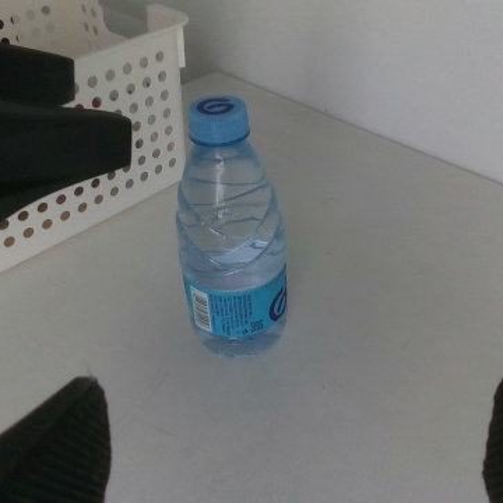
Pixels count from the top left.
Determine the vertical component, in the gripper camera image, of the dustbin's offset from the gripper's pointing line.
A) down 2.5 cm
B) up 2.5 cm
B) up 2.5 cm

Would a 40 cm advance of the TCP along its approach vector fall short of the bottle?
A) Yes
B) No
B) No

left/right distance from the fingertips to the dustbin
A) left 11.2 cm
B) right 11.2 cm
A) left 11.2 cm

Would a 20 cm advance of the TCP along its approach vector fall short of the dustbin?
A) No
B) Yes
B) Yes

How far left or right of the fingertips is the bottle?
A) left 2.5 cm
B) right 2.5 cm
A) left 2.5 cm

